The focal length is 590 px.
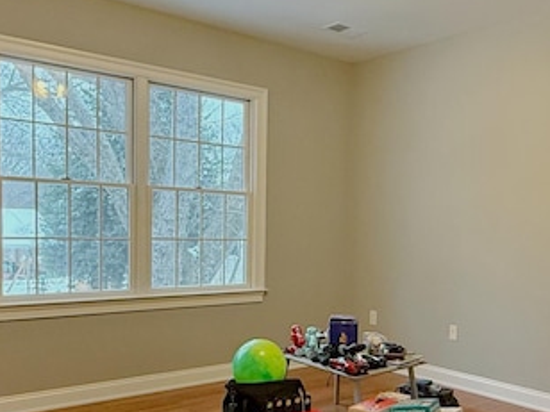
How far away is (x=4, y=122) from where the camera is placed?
3.97 meters

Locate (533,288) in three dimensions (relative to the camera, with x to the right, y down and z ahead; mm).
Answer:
(1799, 570, 3881)

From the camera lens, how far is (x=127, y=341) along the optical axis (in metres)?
4.26

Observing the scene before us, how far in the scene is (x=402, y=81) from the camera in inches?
196

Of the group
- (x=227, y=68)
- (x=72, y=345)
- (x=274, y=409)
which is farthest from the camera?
(x=227, y=68)

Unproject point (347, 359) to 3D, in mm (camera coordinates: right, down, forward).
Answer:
(404, 853, 3181)

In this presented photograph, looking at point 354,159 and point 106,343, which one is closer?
point 106,343

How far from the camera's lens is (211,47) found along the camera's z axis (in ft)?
15.4

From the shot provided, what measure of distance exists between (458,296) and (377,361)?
1.49 m

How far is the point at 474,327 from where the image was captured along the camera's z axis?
425cm

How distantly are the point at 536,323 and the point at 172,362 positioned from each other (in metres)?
2.65

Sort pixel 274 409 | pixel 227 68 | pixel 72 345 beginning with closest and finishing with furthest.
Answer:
pixel 274 409, pixel 72 345, pixel 227 68

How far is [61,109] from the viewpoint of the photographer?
4164 millimetres

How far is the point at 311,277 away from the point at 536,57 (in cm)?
252

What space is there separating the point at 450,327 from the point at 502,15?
2.31 metres

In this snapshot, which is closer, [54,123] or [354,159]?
[54,123]

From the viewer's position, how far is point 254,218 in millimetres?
4897

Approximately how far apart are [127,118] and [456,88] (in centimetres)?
243

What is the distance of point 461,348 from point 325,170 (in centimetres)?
196

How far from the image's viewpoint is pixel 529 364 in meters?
3.85

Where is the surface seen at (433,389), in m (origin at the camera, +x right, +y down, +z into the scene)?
(1.00, 1.16, 3.55)

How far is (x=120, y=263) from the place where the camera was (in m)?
4.32
